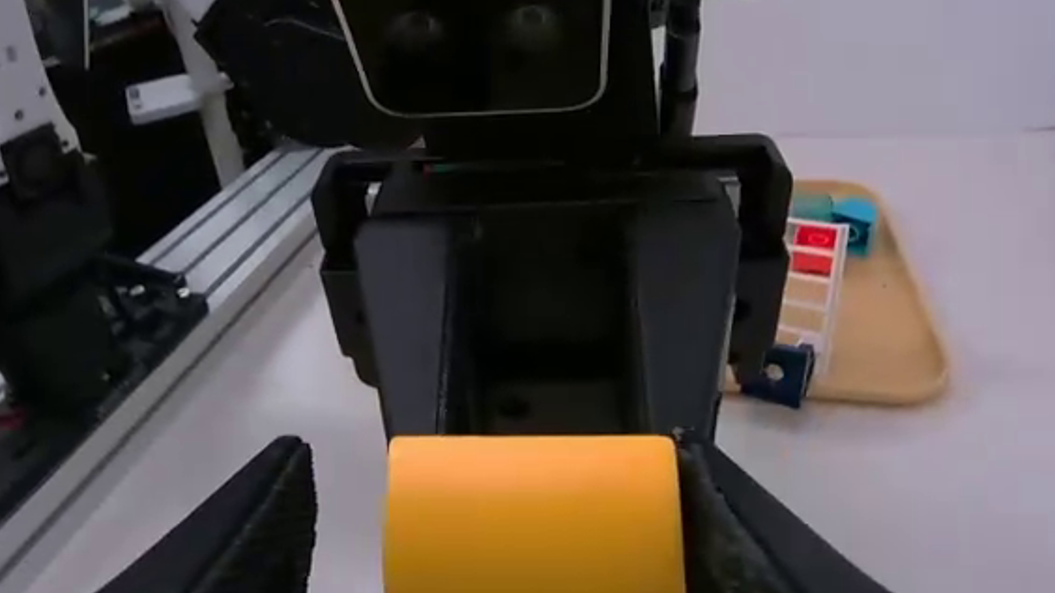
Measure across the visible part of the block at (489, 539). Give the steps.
Physical size ≈ 3.1 cm
Edge pixels: (384, 539), (681, 539)
Size in the image = 681 − 384 = 297 px
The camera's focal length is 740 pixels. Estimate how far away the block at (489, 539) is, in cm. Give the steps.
Depth = focal length × physical size / size in the image = 740 × 3.1 / 297 = 7.7 cm
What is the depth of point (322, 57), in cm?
22.3
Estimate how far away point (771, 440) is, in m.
0.40
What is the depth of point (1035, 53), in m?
0.64
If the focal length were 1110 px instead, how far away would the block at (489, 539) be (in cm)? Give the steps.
Depth = focal length × physical size / size in the image = 1110 × 3.1 / 297 = 11.6 cm
